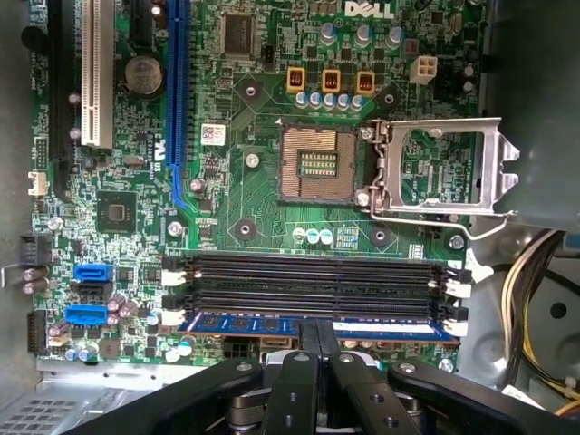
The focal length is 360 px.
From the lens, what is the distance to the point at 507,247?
8.27 inches

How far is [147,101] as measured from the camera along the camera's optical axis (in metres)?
0.195

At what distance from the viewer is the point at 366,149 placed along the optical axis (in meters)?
0.196

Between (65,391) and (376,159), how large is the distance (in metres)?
0.226

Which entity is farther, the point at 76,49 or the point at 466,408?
the point at 76,49

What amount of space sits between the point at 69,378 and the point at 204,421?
17.2 centimetres

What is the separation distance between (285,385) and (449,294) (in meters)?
0.127

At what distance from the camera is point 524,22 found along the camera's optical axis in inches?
6.84

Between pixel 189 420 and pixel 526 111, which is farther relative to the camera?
pixel 526 111

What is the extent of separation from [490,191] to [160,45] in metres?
0.186

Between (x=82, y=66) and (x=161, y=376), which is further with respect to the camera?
(x=161, y=376)

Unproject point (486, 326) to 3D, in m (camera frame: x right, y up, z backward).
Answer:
(0.119, -0.064, -0.216)

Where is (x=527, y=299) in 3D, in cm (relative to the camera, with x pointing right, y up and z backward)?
(13.6, -4.5, -20.4)

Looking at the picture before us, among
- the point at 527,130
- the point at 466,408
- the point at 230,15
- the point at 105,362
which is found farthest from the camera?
the point at 105,362

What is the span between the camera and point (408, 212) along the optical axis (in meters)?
0.198

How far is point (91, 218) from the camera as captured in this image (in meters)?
0.199

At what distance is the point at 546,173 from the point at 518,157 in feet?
0.068

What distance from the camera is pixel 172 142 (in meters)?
0.188

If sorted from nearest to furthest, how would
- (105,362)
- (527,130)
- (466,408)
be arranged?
(466,408), (527,130), (105,362)

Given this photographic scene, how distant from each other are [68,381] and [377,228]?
0.208 metres

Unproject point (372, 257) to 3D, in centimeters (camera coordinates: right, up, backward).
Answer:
(4.6, -2.0, -20.1)

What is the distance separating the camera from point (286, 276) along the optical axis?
19.7cm

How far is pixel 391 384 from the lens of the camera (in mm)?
108
